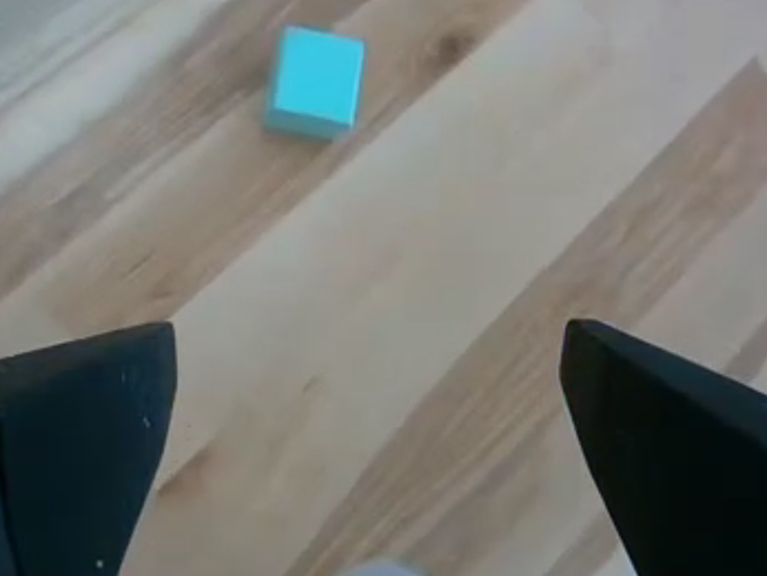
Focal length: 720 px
depth to the teal cube at [313, 98] - 0.25 m
the teal cube at [313, 98] est. width - 0.03 m
